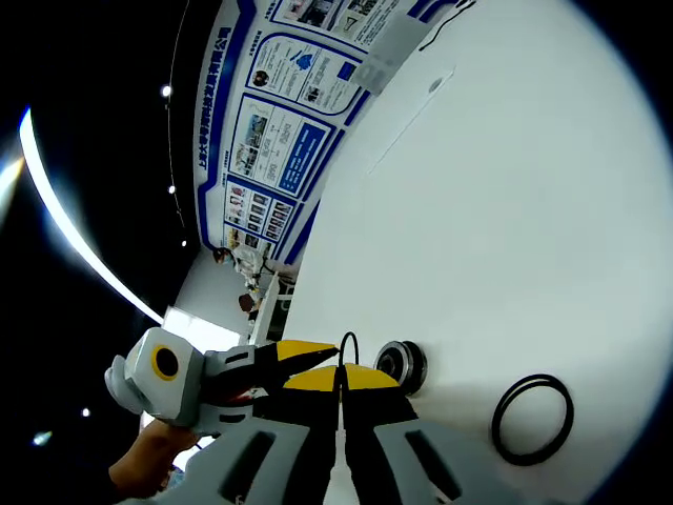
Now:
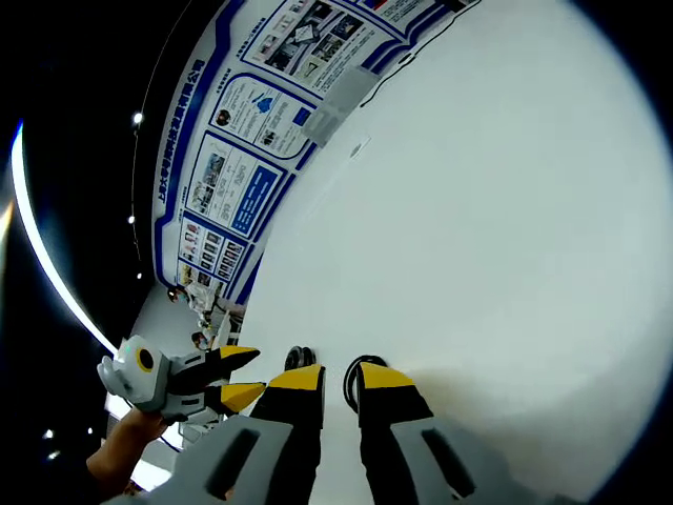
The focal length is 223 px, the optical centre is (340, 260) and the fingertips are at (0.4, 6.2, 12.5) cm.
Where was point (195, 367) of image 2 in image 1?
[240, 369]
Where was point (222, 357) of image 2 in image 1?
[280, 358]
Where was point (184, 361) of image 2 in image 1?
[225, 358]
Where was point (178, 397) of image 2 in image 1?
[215, 409]
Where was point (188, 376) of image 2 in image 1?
[230, 381]
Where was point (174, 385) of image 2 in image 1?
[209, 393]
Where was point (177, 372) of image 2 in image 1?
[214, 374]
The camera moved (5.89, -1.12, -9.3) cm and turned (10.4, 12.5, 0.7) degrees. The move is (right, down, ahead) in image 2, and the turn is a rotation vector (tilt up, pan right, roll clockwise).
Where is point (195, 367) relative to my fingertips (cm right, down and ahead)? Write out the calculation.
In image 1: (240, 369)
Lens distortion: too large to triangulate
Depth by eye ≈ 20.1 cm
Right of the camera ≈ -17.4 cm
Down from the camera ≈ 12.7 cm
Offset = (right, down, depth) - fingertips = (-17.4, 12.7, 20.1) - (0.4, 6.2, 12.5) = (-17.8, 6.5, 7.6) cm
Between the fingers? no
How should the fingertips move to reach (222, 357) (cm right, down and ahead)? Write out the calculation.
In image 1: (280, 358)
Lens distortion: too large to triangulate
Depth by eye ≈ 21.8 cm
Right of the camera ≈ -14.0 cm
Down from the camera ≈ 11.4 cm
Offset = (right, down, depth) - fingertips = (-14.0, 11.4, 21.8) - (0.4, 6.2, 12.5) = (-14.4, 5.2, 9.3) cm
Between the fingers? no
